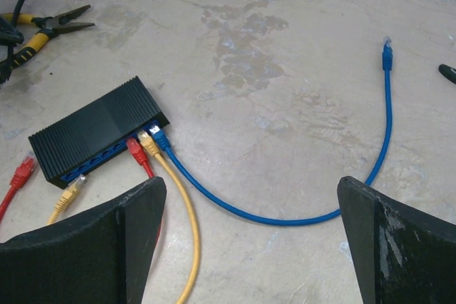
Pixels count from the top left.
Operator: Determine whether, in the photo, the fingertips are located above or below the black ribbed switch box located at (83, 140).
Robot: below
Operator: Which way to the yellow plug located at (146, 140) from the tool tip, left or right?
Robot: left
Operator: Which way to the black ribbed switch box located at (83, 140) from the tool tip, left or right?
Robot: left
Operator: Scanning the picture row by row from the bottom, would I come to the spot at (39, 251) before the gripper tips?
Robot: yes
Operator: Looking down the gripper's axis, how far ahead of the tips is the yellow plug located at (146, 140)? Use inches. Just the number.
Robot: 6.0
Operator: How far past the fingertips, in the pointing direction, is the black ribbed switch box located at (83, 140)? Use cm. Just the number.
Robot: 14.8
